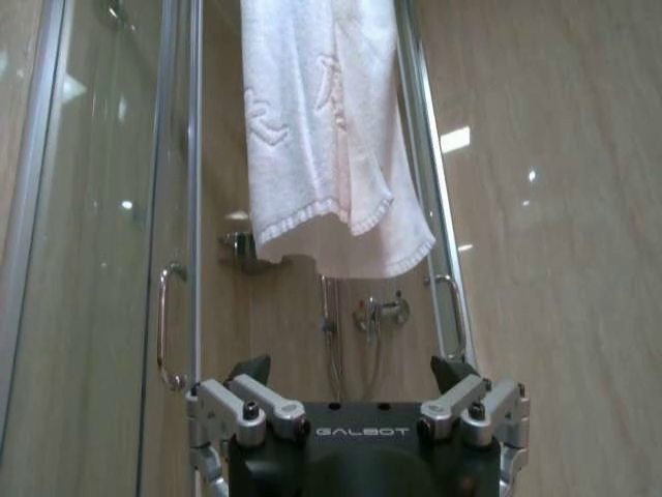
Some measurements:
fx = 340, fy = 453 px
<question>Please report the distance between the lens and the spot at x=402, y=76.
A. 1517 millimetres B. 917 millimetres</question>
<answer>B.</answer>
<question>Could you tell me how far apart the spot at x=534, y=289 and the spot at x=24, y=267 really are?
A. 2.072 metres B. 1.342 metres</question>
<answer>B.</answer>
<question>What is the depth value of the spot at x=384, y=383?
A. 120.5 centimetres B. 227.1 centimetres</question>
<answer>A.</answer>
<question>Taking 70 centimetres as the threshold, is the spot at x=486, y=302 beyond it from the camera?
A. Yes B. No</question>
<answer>A.</answer>
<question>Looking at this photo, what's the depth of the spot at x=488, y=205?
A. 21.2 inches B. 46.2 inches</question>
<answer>B.</answer>
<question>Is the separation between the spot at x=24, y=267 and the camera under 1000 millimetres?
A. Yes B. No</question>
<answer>A.</answer>
